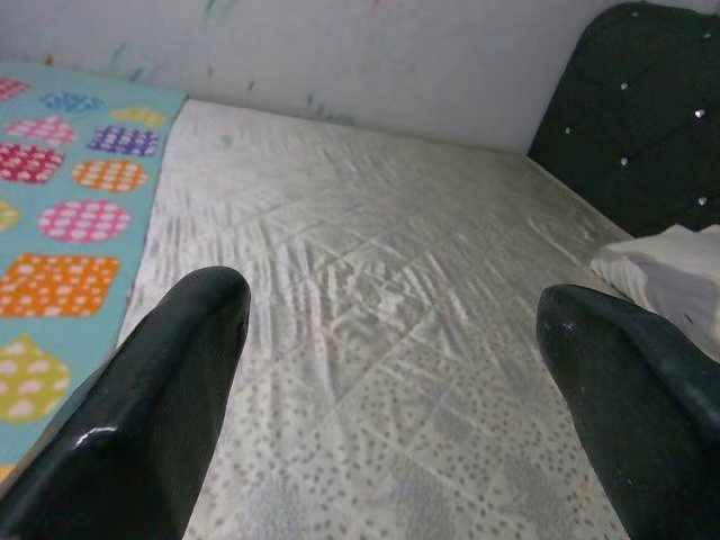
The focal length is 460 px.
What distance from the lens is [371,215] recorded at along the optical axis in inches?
38.52

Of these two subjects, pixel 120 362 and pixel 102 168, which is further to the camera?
pixel 102 168

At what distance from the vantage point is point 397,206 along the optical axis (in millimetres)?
1052

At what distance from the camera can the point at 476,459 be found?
1.738 ft

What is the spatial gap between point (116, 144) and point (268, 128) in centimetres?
41.7

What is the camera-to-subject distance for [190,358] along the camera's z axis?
0.233 feet

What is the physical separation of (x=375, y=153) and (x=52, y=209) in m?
0.82

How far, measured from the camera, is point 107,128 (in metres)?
0.99

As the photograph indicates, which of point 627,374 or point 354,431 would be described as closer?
point 627,374

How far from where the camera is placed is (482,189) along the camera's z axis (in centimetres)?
129.5

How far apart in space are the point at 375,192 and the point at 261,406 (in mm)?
675

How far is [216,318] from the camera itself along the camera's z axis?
81 mm

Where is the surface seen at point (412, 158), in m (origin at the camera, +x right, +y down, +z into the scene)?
(0.138, -0.336, 1.371)

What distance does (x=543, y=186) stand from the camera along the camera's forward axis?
4.806ft

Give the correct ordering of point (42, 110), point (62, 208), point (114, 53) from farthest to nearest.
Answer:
point (114, 53), point (42, 110), point (62, 208)

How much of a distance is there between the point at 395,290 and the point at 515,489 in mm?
357

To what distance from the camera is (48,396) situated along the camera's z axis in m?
0.47

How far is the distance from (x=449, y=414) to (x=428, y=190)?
2.389ft

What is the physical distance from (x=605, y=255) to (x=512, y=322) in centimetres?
39.8

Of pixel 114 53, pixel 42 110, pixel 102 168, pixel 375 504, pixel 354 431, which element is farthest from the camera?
pixel 114 53

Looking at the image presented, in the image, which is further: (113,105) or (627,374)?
(113,105)

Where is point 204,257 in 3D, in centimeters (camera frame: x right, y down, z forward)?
(-25.6, -2.1, 72.1)

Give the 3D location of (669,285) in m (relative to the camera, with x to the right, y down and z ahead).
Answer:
(0.589, 0.029, 0.885)
